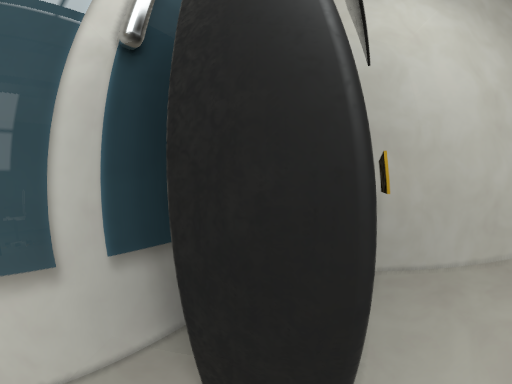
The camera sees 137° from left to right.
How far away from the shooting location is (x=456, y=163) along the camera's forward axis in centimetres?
103.5

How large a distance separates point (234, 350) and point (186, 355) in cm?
46.2

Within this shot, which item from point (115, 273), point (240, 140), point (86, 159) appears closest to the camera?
point (240, 140)

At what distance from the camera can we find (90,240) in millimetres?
568

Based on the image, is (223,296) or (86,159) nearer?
(223,296)

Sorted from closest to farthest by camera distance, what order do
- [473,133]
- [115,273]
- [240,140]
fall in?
[240,140], [115,273], [473,133]

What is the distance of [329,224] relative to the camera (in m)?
0.296

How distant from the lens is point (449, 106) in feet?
3.354

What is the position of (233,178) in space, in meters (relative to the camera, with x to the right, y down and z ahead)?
(-0.040, -0.024, 0.377)

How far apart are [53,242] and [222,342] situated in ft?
1.952

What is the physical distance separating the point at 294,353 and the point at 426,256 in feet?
4.749

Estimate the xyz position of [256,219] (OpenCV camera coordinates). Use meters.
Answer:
(0.001, 0.046, 0.356)

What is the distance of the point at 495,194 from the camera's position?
2.790ft

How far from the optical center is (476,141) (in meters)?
0.927

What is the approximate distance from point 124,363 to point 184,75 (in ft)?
3.358

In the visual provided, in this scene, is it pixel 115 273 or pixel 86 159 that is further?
pixel 115 273

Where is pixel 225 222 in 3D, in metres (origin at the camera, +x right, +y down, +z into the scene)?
(-0.056, 0.056, 0.388)

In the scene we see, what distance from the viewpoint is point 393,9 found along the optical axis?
1110 millimetres

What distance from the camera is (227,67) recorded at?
380 millimetres

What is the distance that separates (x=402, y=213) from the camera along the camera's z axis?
1265 mm

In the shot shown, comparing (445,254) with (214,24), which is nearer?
(214,24)

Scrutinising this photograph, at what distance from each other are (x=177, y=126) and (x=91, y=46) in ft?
2.064

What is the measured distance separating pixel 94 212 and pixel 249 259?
23.53 inches
